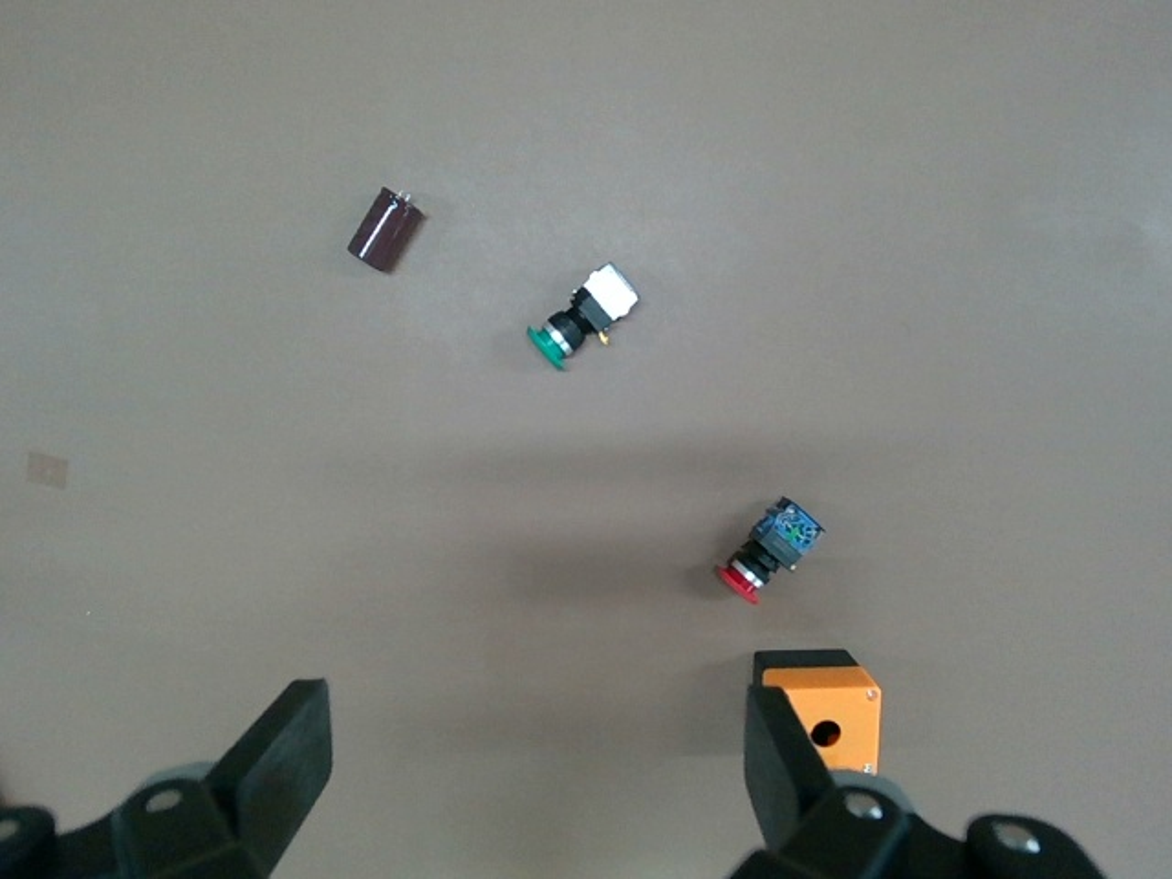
is the dark maroon cylinder thinner than 3 inches across
Yes.
What's the overall length of the dark maroon cylinder? Report lengths in inches.
Maybe 2.1 inches.
